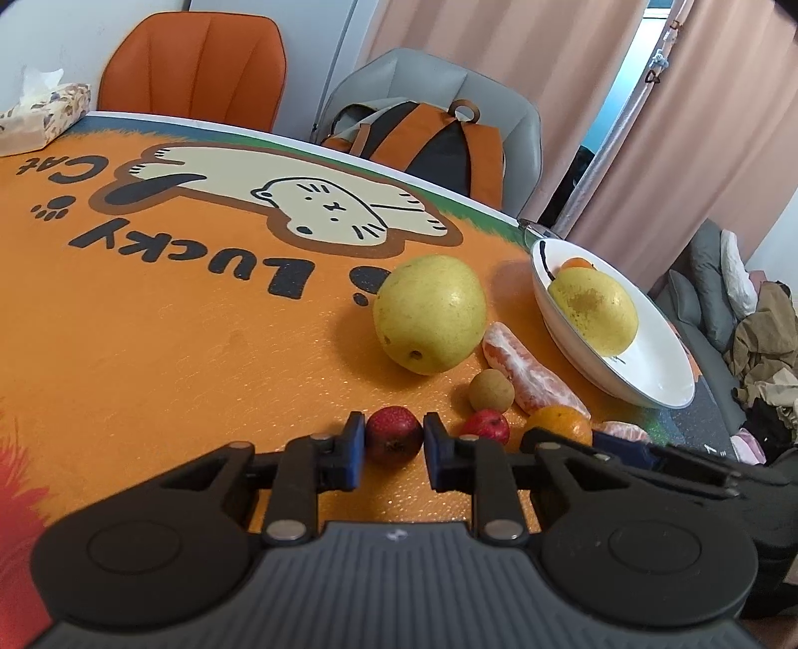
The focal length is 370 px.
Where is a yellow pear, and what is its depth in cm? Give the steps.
Position in the image: (430, 309)
Edge pixels: (412, 259), (448, 369)
Size in the image = sqrt((448 - 412)^2 + (369 - 259)^2) = 116 px
Real size: about 5.9 cm
Depth = focal length * real size / size in the image = 370 * 5.9 / 116 = 18.8 cm
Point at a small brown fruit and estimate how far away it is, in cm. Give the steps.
Position in the image: (492, 391)
Edge pixels: (468, 389), (514, 391)
Size in the image = sqrt((514 - 468)^2 + (391 - 389)^2) = 46 px
Real size: about 2.5 cm
Depth = focal length * real size / size in the image = 370 * 2.5 / 46 = 20.1 cm
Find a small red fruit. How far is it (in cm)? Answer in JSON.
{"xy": [394, 436], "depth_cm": 13.9}
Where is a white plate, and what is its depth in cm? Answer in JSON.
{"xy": [652, 375], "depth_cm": 29.6}
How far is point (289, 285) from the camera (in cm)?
22.5
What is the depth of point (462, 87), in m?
0.698
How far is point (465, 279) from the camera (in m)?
0.189
